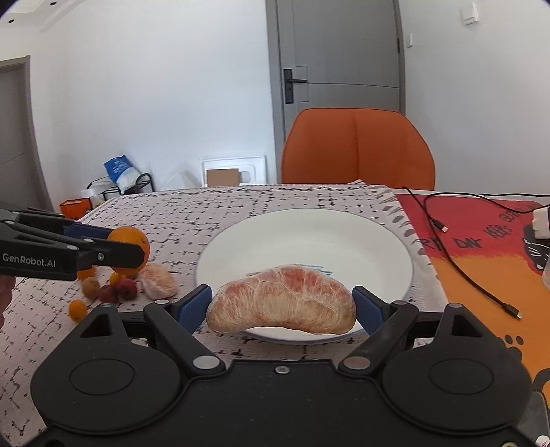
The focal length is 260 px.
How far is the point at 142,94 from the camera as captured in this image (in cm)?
153.4

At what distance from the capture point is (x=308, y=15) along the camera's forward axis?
1.216m

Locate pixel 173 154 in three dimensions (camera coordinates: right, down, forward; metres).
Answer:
(-0.817, -0.541, 1.750)

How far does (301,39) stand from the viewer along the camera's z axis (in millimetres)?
1305

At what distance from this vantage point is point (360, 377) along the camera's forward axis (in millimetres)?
51

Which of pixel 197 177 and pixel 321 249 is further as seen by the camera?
pixel 197 177

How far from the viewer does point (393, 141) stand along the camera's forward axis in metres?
0.713

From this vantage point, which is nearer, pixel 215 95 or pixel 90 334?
pixel 90 334

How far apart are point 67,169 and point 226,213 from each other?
2.563 m

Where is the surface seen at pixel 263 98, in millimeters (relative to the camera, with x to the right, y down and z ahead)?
(-123, -831, 1521)

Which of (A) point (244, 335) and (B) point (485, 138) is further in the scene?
(B) point (485, 138)

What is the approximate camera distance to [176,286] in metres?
0.257

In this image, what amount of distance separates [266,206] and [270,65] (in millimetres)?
1396

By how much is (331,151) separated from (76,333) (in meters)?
0.746

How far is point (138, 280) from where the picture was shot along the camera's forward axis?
270mm

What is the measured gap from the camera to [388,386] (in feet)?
0.148

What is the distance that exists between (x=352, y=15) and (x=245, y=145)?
117.6 centimetres
